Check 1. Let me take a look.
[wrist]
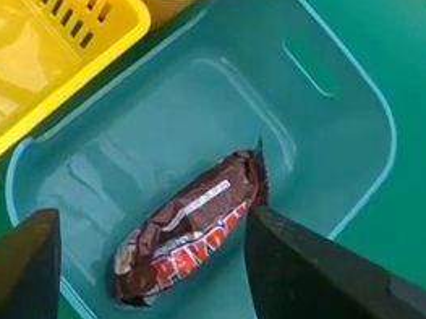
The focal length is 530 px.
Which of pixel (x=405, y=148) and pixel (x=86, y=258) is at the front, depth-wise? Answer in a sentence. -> I'd say pixel (x=86, y=258).
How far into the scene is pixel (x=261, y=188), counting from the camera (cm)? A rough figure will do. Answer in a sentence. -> I'd estimate 25 cm.
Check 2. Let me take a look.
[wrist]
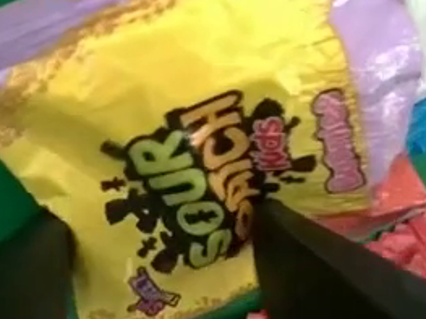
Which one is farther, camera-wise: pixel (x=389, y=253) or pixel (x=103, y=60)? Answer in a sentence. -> Pixel (x=389, y=253) sits farther back.
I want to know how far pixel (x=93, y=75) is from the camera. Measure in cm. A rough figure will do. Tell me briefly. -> Roughly 8 cm from the viewpoint.
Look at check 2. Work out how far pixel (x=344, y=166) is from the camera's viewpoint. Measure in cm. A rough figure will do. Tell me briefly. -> Around 10 cm.
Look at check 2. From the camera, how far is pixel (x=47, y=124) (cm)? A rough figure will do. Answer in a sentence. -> I'd say 9 cm.
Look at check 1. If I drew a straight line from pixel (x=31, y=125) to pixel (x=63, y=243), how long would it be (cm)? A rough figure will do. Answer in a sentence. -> My estimate is 7 cm.
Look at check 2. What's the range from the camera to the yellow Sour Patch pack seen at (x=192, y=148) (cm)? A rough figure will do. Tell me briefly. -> Roughly 9 cm.
